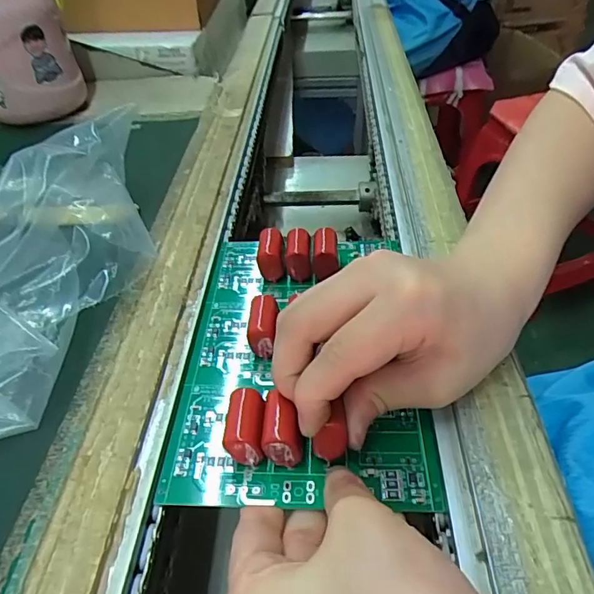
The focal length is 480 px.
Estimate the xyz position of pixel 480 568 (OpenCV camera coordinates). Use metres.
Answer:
(0.069, 0.102, 0.181)

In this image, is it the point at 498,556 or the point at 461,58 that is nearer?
the point at 498,556

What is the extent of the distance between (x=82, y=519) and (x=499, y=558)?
0.162 metres

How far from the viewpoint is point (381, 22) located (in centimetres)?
70.5

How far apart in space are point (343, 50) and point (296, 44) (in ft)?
0.305

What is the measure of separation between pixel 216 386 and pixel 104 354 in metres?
0.061

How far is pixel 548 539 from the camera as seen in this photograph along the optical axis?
0.182 metres

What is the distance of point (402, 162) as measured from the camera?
39.6cm

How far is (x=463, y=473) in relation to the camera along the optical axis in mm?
208

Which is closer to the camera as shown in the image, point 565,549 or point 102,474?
point 565,549

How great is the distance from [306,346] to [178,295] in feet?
0.378

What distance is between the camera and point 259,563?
0.169 meters

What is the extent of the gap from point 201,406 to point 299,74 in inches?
33.98

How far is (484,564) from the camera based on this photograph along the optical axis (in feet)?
0.596

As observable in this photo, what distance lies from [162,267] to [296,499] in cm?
16.7

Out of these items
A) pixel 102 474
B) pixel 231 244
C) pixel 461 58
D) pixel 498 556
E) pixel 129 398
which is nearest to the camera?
pixel 498 556

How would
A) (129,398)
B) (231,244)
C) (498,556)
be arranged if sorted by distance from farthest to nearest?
(231,244)
(129,398)
(498,556)

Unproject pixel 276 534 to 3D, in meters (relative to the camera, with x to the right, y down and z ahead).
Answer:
(-0.008, 0.094, 0.190)

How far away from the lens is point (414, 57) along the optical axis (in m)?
1.211

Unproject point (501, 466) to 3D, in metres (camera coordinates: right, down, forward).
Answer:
(0.087, 0.072, 0.205)

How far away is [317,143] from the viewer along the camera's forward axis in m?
1.300

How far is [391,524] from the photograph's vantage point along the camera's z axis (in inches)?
6.08

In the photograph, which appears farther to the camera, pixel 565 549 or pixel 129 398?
pixel 129 398
